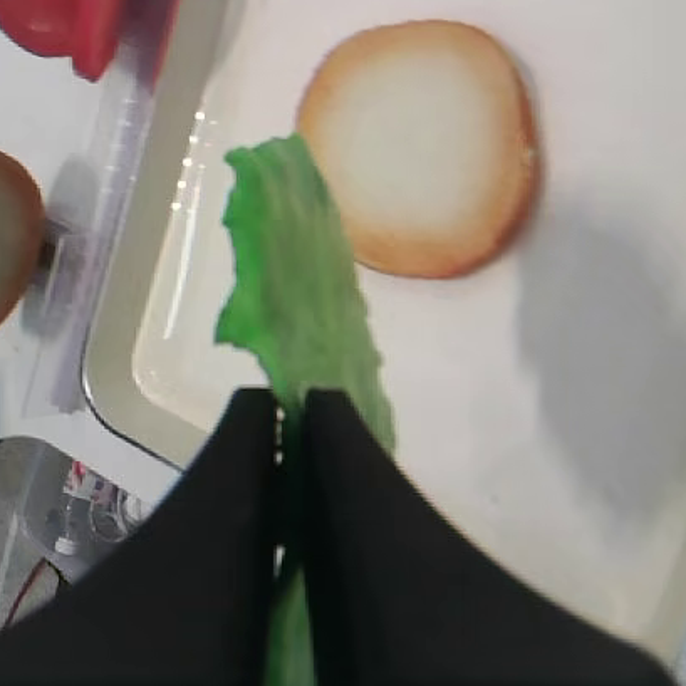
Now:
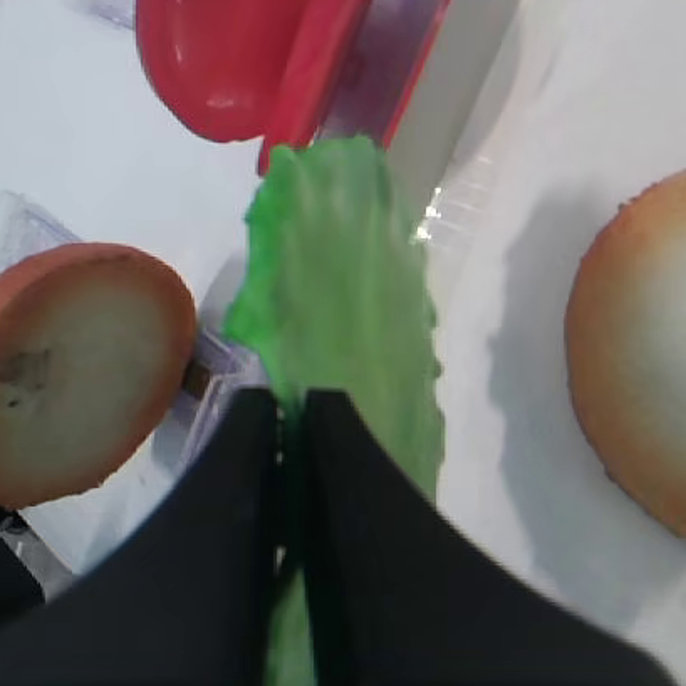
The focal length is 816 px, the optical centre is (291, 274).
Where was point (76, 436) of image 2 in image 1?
out of view
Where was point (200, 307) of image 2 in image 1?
[47, 198]
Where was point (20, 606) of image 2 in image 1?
out of view
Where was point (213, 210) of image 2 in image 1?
[47, 125]
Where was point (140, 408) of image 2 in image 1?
[6, 275]
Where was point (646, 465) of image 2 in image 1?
[344, 228]
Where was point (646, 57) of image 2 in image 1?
out of view
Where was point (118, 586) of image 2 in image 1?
on the gripper
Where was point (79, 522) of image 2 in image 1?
out of view
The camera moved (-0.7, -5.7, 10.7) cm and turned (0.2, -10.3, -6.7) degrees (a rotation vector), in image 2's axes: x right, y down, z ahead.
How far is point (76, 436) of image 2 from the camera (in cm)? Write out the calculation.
Same point in image 1: out of view, so can't triangulate
Depth ≈ 27.3 cm
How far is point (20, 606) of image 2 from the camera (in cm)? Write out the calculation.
Same point in image 1: out of view, so can't triangulate
Depth ≈ 37.0 cm
